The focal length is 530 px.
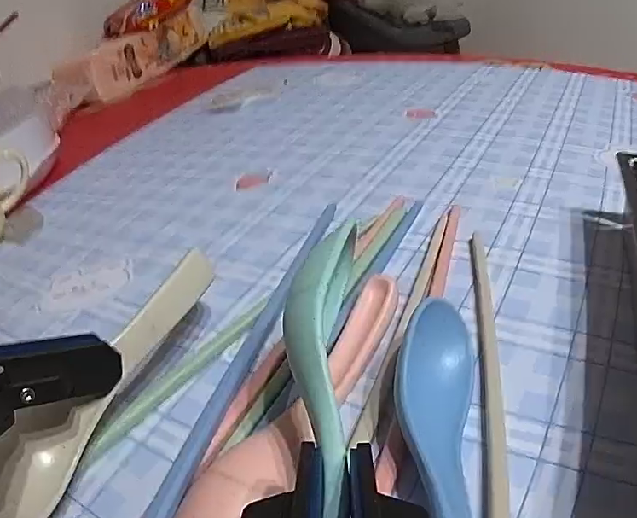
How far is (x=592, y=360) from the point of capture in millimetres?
182

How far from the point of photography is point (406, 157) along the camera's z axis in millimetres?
361

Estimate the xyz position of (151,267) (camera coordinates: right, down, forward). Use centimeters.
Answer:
(-9.8, 0.4, 29.9)

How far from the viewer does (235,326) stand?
0.784 ft

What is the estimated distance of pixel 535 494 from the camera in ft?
0.464

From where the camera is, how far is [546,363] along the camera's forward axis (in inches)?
7.31

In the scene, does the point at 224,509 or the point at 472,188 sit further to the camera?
the point at 472,188

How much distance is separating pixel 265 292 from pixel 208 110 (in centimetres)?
37.3

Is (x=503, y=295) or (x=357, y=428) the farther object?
(x=503, y=295)

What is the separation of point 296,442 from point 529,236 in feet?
0.554

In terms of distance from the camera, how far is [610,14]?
1.008m

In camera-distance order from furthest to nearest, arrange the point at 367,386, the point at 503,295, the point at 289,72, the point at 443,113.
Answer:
1. the point at 289,72
2. the point at 443,113
3. the point at 503,295
4. the point at 367,386

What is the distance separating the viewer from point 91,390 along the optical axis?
0.544ft

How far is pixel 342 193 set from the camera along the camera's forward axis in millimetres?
331

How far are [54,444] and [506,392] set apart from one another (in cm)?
16.6

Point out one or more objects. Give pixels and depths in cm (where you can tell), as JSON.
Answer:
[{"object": "pink spoon", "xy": [242, 480], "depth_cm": 14.5}, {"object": "cream spoon", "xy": [164, 310], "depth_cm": 20.1}, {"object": "blue spoon", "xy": [434, 369], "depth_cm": 17.1}, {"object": "green spoon", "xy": [314, 317]}]

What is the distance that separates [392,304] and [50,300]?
210 millimetres

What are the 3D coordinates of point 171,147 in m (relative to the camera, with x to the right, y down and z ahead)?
(-0.139, -0.109, 0.483)
